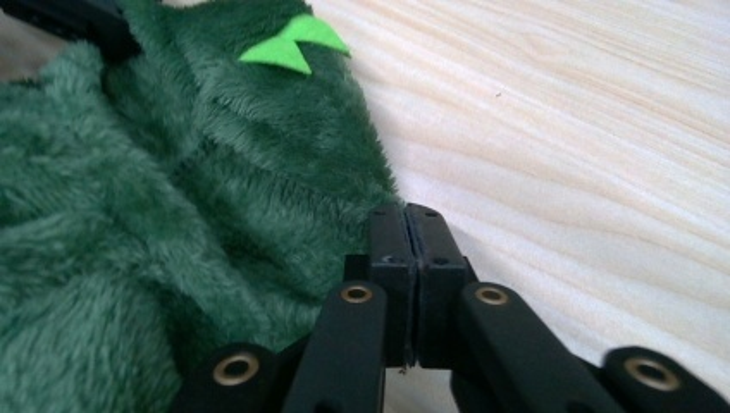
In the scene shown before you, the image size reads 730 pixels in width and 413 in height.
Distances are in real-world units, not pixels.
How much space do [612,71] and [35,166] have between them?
0.190 meters

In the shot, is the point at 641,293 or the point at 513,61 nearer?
the point at 641,293

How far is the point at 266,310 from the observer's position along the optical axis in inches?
3.35

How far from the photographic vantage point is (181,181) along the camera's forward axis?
3.86 inches

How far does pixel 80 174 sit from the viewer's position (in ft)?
0.291

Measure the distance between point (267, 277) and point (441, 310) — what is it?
4.2 centimetres

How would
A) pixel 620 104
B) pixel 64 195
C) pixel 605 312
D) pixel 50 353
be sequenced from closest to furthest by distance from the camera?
pixel 50 353 → pixel 64 195 → pixel 605 312 → pixel 620 104

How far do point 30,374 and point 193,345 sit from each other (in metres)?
0.027

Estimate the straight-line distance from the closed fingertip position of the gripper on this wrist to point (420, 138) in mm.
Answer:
40

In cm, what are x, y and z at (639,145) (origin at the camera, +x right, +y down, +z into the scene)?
(9.8, -2.2, 13.2)

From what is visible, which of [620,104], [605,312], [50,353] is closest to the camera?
[50,353]

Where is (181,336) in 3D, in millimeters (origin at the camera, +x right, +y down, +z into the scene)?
(-40, 28, 81)

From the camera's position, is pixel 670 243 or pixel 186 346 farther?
pixel 670 243

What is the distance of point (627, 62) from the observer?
0.489ft

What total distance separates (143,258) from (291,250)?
0.109 feet

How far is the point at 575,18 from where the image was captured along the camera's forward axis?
0.161 m

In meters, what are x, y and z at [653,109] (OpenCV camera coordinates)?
(0.108, -0.036, 0.138)

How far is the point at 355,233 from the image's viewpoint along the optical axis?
0.308 feet

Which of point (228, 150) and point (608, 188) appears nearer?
point (228, 150)

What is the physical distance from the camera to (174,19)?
0.353 feet

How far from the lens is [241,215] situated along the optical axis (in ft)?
0.310

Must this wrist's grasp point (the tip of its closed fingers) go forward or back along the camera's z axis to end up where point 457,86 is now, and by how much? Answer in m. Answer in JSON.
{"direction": "forward", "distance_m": 0.033}

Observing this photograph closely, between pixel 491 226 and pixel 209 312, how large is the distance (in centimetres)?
8.6

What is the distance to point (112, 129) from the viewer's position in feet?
0.309

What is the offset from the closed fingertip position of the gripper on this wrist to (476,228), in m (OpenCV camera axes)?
(0.027, 0.000, 0.008)

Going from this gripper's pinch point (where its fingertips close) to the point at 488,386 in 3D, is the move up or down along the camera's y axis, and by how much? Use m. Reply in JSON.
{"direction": "down", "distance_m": 0.021}
